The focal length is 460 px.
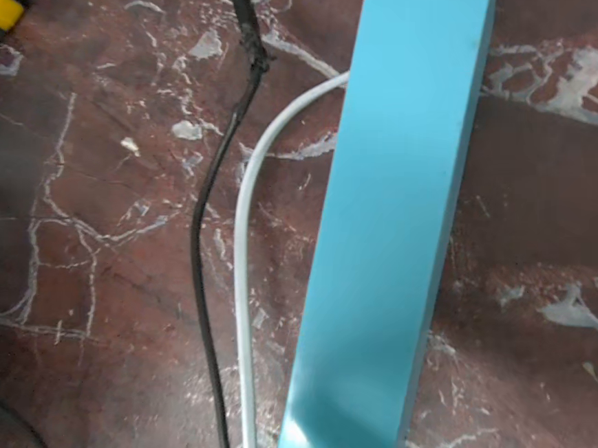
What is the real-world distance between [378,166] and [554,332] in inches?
3.37

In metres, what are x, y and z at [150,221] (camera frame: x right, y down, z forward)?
(-0.057, -0.001, 0.198)

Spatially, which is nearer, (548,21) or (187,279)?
(548,21)

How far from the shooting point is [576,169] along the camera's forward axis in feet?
0.47

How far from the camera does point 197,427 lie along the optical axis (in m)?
0.19

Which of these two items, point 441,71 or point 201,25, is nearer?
point 441,71

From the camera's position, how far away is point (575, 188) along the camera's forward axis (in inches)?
5.62

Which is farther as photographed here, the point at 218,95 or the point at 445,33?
the point at 218,95

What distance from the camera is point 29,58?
219 millimetres

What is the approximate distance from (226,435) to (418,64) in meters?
0.14

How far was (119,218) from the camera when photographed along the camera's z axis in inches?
7.99

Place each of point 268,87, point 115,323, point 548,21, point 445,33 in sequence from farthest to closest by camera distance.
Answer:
point 115,323
point 268,87
point 548,21
point 445,33

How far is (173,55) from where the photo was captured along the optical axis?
0.20 m

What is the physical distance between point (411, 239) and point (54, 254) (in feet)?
0.54

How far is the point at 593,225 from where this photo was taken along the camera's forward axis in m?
0.14

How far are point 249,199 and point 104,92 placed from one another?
0.08 m

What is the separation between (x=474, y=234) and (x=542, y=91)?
51 millimetres

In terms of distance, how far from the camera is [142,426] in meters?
0.20

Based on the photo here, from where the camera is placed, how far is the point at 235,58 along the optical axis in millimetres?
187

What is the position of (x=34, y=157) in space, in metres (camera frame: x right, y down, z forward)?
(-0.109, -0.026, 0.218)

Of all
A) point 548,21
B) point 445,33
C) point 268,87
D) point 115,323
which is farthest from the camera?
point 115,323

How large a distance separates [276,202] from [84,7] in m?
0.11

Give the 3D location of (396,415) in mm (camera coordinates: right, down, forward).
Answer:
(25, 45, 113)
